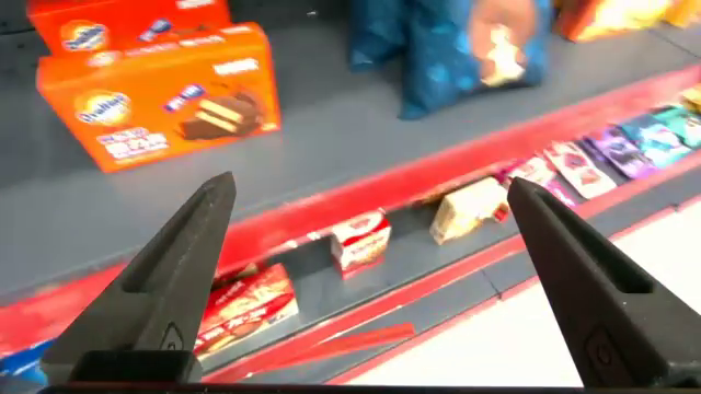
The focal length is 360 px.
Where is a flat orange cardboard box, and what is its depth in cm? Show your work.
Pixel: (159, 99)
Edge pixels: (150, 46), (169, 157)
Size in the image = sqrt((169 - 150)^2 + (157 - 46)^2) = 113 px
Real size ≈ 10.8 cm
Distance from the camera = focal length * real size / size in the image = 360 * 10.8 / 113 = 34.4 cm
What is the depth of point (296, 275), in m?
0.72
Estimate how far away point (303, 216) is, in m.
0.35
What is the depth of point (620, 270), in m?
0.08
